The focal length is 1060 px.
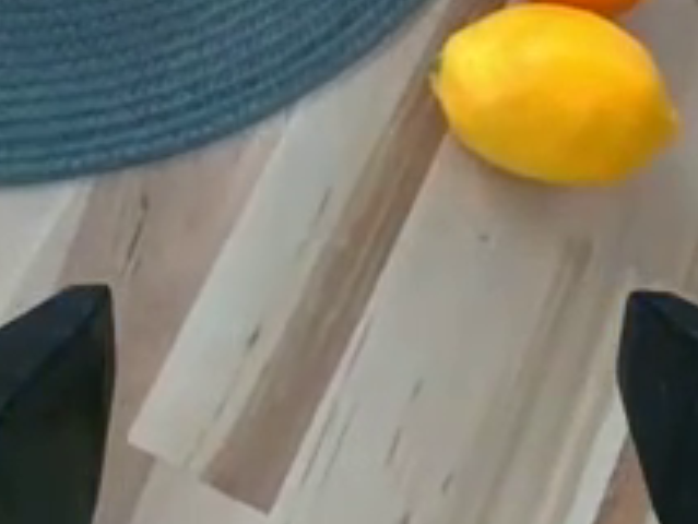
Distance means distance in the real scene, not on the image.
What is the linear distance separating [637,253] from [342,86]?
0.104 m

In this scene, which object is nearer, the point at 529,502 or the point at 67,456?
the point at 67,456

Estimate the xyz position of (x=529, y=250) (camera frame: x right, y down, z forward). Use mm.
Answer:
(53, -4, 321)

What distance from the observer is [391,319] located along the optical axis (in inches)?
12.13

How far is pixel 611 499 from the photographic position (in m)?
0.320

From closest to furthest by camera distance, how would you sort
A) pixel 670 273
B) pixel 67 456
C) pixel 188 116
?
1. pixel 67 456
2. pixel 188 116
3. pixel 670 273

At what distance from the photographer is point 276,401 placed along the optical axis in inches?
11.70

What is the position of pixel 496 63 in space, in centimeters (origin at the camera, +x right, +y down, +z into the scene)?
(4.0, -5.4, 28.7)

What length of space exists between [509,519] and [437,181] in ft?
0.322

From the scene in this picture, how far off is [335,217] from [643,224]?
0.098m

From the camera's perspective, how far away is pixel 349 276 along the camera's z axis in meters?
0.306

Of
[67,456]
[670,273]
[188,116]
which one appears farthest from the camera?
[670,273]

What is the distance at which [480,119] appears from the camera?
29.2 centimetres

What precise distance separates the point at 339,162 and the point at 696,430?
0.220 m

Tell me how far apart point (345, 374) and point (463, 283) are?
44 mm

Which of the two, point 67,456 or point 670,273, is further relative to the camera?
point 670,273

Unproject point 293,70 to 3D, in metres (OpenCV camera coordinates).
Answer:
(-0.017, -0.056, 0.307)

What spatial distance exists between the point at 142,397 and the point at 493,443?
10.1cm

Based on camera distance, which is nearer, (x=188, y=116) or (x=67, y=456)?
(x=67, y=456)

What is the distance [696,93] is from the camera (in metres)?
0.343

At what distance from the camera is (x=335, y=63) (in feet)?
1.018

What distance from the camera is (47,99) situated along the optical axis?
0.943 feet

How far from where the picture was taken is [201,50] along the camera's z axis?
0.300m
